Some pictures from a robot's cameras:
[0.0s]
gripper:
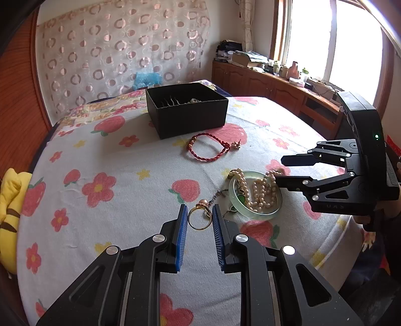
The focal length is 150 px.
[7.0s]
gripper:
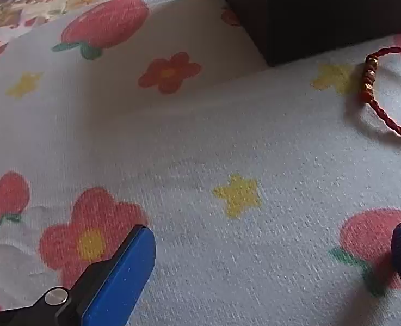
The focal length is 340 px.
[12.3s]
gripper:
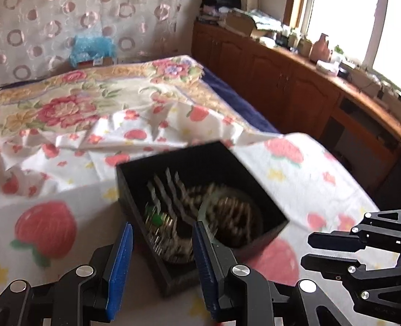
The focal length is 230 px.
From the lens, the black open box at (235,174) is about 25 cm away.
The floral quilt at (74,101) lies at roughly 89 cm from the camera.
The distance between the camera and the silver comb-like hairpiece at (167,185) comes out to 24 cm.
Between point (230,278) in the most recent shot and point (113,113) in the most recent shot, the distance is 87 cm.
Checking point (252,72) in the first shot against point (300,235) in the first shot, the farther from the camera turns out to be point (252,72) in the first shot.
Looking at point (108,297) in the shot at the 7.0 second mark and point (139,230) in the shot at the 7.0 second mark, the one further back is point (139,230) in the shot at the 7.0 second mark.
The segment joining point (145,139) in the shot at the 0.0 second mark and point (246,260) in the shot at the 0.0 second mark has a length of 24 cm.
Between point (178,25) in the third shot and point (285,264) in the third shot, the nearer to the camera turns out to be point (285,264) in the third shot.
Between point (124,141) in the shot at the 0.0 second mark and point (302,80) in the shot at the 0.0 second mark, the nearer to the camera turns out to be point (124,141) in the shot at the 0.0 second mark.
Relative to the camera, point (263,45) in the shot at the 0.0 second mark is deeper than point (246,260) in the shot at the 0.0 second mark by 136 cm.
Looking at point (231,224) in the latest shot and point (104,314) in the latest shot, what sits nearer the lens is point (104,314) in the latest shot.
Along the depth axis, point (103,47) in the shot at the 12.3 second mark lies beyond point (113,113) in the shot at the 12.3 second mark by 74 cm.
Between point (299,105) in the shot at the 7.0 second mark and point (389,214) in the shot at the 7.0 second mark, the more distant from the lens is point (299,105) in the shot at the 7.0 second mark.
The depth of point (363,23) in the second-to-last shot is 16 cm.
